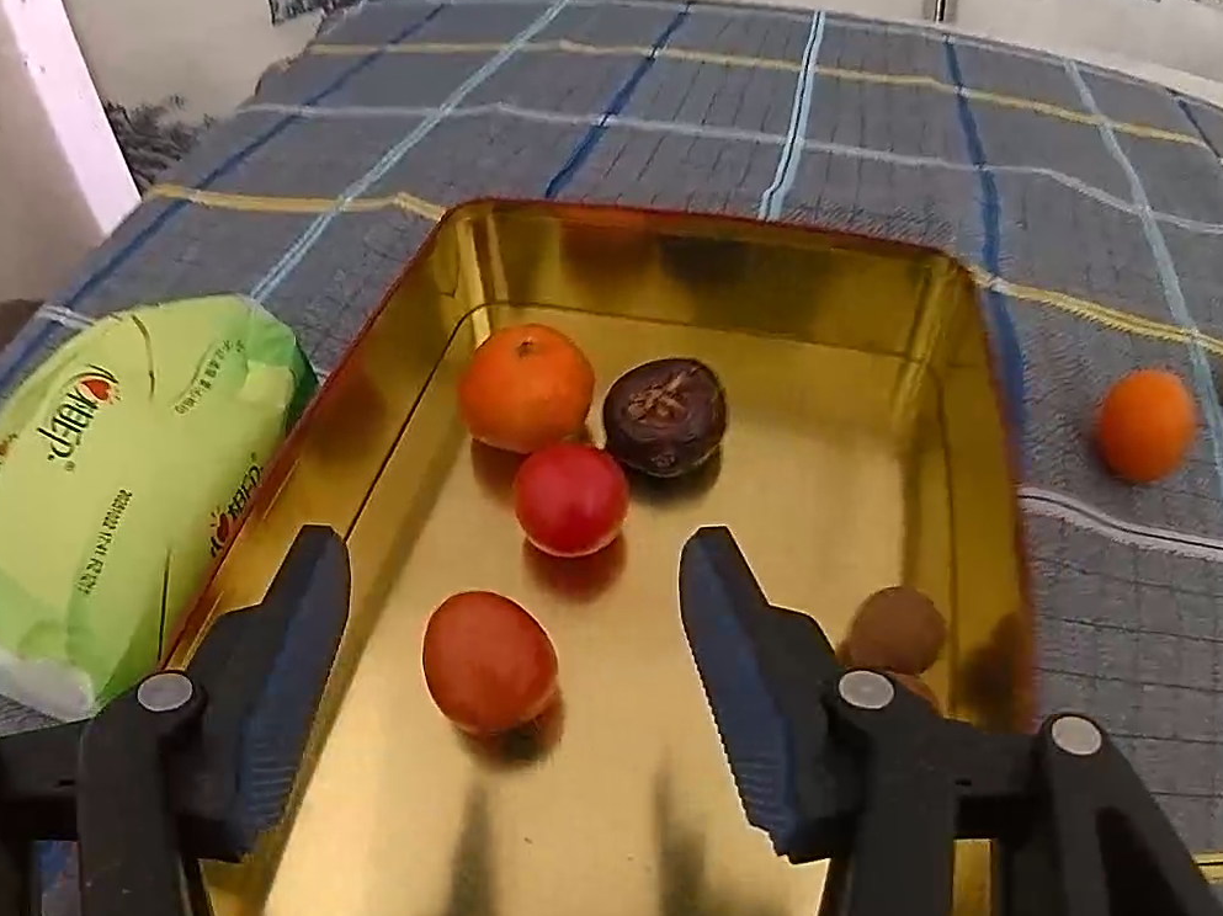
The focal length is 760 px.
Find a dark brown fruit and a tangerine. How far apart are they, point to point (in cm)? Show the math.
Dark brown fruit: at (665, 415), depth ≈ 21.5 cm
Tangerine: at (527, 388), depth ≈ 21.6 cm
Difference in the image plane ≈ 4.1 cm
Depth difference = 21.6 - 21.5 = 0.1 cm
Total distance = √(difference in the image plane² + depth difference²) = √(4.1² + 0.1²) = 4.1 cm
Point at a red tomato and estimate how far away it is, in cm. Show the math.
Position in the image: (573, 499)
Edges: (572, 443), (572, 558)
Apparent span = 558 - 443 = 115 px
Actual span ≈ 3.0 cm
Distance = focal length · actual span / apparent span = 760 · 3.0 / 115 = 19.8 cm
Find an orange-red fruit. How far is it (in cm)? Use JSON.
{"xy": [490, 661], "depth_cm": 14.8}
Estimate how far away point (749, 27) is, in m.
0.501
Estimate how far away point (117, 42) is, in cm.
78.1
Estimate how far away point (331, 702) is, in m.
0.184
